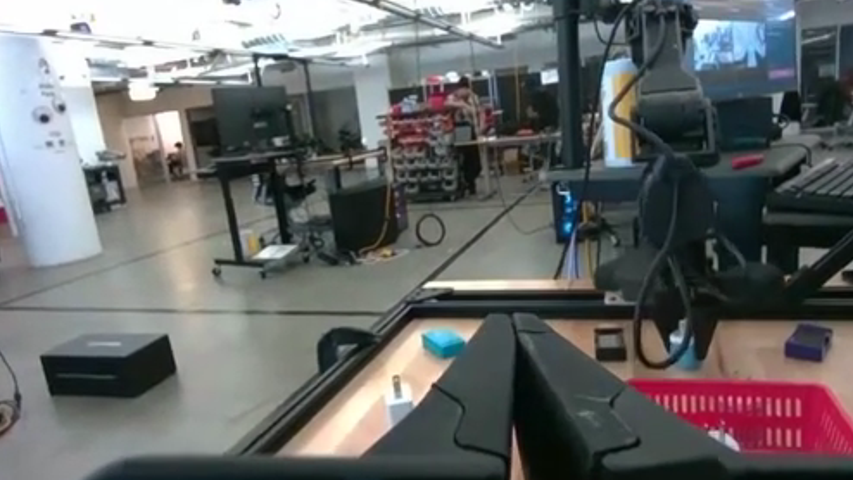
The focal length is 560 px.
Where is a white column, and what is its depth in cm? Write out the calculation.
Pixel: (9, 61)
Endpoints: (7, 35), (73, 262)
Size in the image = sqrt((73 - 7)**2 + (262 - 35)**2) = 236 px
Physical size ~ 187.8 cm
Depth = focal length * physical size / size in the image = 560 * 187.8 / 236 = 445.6 cm
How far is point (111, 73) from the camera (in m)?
5.132
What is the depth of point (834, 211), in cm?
89.7
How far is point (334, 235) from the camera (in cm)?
426.3
